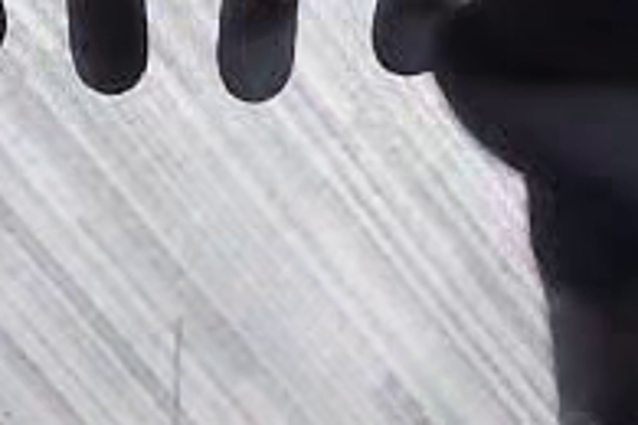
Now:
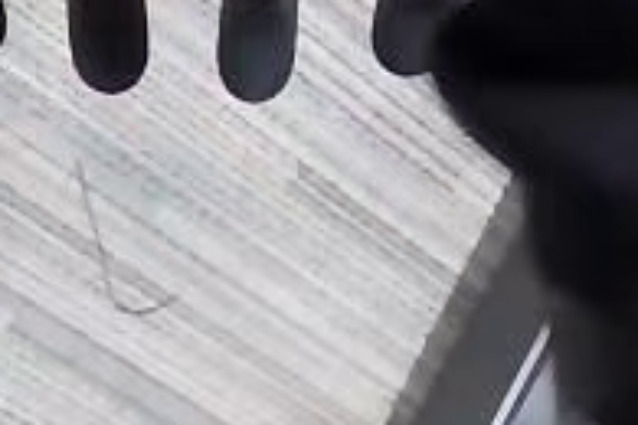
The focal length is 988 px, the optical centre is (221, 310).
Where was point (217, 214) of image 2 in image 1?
[298, 400]
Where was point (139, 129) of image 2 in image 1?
[246, 301]
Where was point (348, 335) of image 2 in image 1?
out of view
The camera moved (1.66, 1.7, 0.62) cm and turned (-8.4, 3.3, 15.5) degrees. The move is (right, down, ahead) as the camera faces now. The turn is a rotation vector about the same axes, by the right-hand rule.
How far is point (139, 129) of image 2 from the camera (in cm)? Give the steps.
Match in image 1: (246, 301)
Lens distortion: small
Without the rotation = (246, 301) rotated by (8.4, -3.3, -15.5) degrees = (167, 158)
Shift in y = 158 − 129 = 29 px
Pixels from centre = 158 − 310 = -152 px
Depth = (focal length × move down − pixels from centre × move ahead) / shift = (988 × 1.7 − (-152) × 0.62) / 29 = (1679.6 − (-94.24)) / 29 = 1773.84 / 29 = 61.2 cm
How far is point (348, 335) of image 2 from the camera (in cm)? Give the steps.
Match in image 1: out of view, so can't triangulate
Depth ≈ 67.2 cm
